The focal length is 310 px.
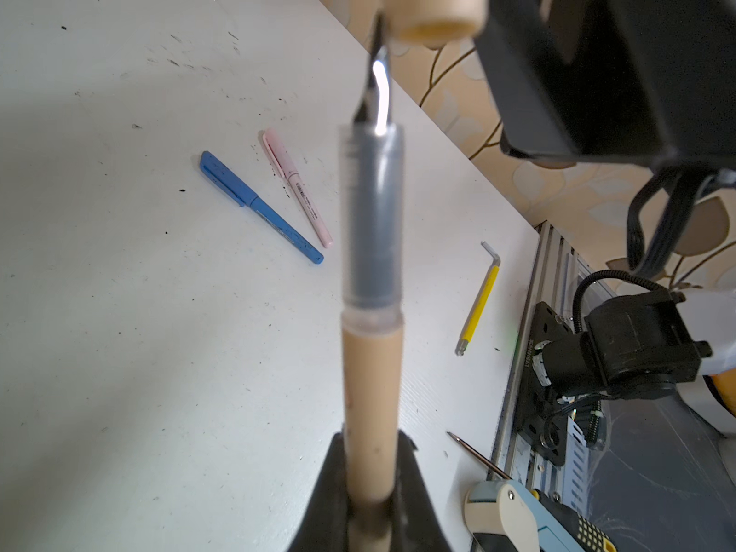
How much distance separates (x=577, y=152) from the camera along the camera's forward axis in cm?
7.9

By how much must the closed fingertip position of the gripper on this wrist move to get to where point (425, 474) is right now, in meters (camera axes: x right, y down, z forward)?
(0.049, 0.108, 0.169)

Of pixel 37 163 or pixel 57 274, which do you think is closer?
pixel 57 274

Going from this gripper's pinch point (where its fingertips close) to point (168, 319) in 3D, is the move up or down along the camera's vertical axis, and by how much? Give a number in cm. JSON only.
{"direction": "up", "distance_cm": 2.2}

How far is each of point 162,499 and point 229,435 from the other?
0.04 m

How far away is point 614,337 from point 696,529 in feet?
1.14

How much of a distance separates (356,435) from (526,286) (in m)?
0.47

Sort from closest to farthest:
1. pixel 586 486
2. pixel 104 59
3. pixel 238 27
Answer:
pixel 104 59, pixel 586 486, pixel 238 27

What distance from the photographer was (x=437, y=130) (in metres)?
0.53

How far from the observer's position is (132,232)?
0.756 ft

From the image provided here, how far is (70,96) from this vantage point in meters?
0.25

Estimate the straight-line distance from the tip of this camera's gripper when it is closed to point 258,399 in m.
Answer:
0.16

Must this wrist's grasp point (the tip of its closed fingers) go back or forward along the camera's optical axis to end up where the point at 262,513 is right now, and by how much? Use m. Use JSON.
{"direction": "forward", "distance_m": 0.106}

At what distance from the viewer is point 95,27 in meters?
0.29

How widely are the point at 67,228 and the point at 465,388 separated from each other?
0.36 metres

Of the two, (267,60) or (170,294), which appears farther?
(267,60)

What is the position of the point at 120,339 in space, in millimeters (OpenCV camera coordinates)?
(-161, 39, 201)

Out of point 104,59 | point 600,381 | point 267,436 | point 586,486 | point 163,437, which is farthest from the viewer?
point 586,486

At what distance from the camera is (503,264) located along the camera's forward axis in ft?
1.50

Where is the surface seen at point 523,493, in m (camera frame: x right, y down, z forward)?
(0.131, 0.171, 0.258)

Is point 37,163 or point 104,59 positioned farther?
point 104,59

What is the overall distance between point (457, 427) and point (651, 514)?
12.26 inches

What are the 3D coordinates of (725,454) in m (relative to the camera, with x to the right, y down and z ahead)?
(0.631, 0.294, 0.535)

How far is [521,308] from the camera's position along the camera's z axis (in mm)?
432

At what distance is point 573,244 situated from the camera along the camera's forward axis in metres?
0.60

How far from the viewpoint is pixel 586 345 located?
1.117 ft

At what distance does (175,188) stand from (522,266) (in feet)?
1.52
